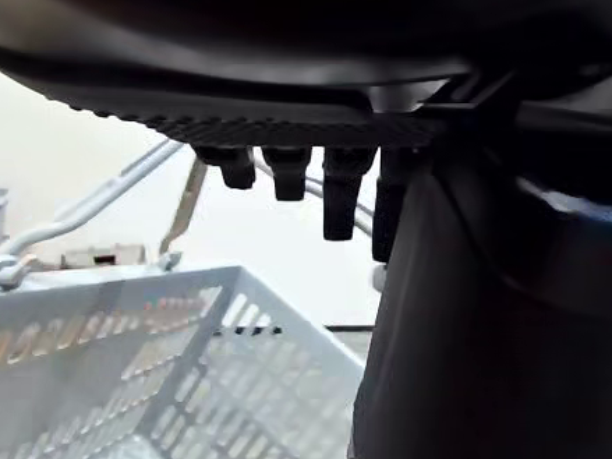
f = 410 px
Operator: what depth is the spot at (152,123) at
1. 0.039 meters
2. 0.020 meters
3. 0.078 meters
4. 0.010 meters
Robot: 3
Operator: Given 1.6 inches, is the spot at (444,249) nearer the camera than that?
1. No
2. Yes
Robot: 1
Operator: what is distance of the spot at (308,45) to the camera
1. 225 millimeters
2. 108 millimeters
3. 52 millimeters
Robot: 3
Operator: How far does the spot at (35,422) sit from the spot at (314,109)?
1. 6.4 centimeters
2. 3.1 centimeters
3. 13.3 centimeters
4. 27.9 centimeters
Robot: 4
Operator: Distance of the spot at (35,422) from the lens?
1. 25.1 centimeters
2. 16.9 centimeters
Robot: 1
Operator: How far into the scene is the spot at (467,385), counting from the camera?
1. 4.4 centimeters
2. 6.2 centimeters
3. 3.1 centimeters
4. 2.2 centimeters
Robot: 2
